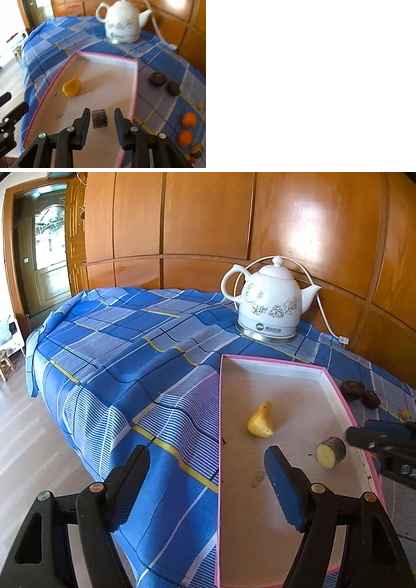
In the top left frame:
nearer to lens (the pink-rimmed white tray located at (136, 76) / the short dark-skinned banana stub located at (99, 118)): short dark-skinned banana stub
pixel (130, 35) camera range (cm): 31.0
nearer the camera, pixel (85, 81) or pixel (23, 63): pixel (85, 81)
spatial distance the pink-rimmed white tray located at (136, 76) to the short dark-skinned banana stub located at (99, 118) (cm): 12.2
